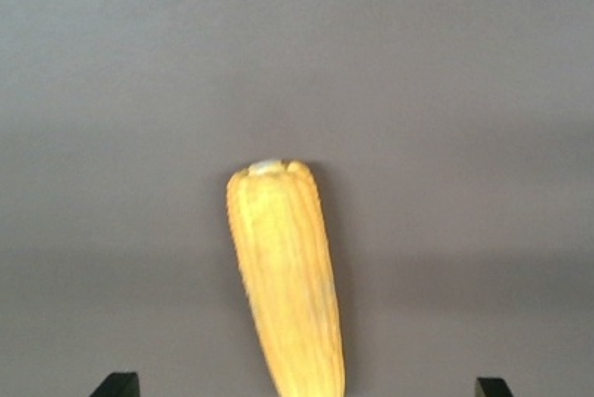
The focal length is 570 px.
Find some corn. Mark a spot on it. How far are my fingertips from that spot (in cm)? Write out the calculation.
Where the fingertips would meet: pixel (312, 390), depth ≈ 16.4 cm
Corn: pixel (276, 217), depth ≈ 30.4 cm
Ahead = object depth - fingertip depth = 30.4 - 16.4 = 14.0 cm
Right of the fingertips ≈ -2.8 cm
Down from the fingertips ≈ -4.1 cm
Straight-line distance = √(ahead² + right² + down²) = √(14.0² + (-2.8)² + (-4.1)²) = 14.9 cm
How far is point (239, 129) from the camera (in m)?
0.339
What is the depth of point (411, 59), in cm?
32.4
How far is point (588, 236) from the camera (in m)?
0.340
